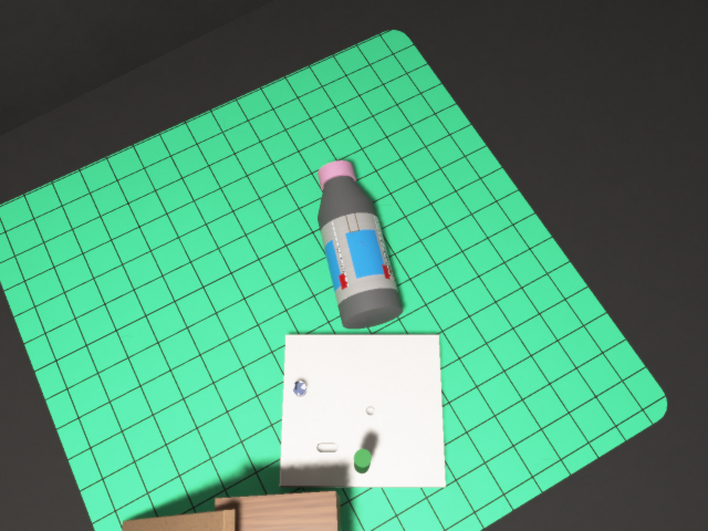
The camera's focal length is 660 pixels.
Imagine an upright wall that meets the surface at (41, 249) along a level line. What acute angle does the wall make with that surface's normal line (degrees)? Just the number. 0
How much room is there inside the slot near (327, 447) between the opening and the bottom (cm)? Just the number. 1.0
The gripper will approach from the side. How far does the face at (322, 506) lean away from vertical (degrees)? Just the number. 90
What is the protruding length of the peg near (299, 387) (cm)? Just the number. 1.2
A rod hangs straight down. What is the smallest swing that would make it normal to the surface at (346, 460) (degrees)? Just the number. 0
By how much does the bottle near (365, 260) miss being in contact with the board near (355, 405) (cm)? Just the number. 0.5
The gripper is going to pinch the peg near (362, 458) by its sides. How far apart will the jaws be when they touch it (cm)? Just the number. 1.1
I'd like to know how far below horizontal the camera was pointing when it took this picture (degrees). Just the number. 69
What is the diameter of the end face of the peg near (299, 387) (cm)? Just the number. 1.0
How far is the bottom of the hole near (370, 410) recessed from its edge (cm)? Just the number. 0.8
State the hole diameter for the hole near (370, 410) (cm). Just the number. 0.7
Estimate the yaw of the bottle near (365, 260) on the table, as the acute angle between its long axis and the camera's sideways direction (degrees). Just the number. 77
